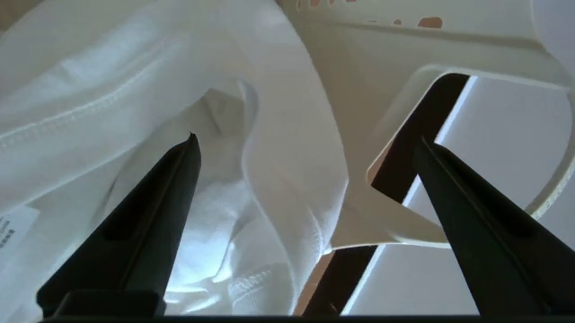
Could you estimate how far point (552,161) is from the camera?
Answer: Around 45.7 cm.
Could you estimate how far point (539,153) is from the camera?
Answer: Around 47.4 cm.
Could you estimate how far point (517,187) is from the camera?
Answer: Around 48.1 cm.
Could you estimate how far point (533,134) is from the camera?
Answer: Around 48.8 cm.
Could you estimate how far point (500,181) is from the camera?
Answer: Around 50.4 cm.
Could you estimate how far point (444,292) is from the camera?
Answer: Around 52.6 cm.
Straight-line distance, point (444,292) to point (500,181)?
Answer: Around 22.0 cm.
